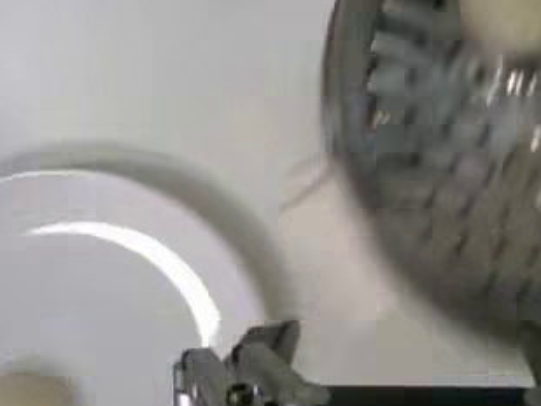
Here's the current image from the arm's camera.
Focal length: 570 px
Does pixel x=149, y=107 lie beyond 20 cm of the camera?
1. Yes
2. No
1. Yes
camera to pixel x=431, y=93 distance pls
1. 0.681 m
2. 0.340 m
2. 0.340 m
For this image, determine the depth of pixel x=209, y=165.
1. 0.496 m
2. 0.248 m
1. 0.496 m
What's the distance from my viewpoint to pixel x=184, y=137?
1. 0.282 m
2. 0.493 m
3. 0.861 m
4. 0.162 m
2. 0.493 m
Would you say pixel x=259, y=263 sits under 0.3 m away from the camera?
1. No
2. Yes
1. No
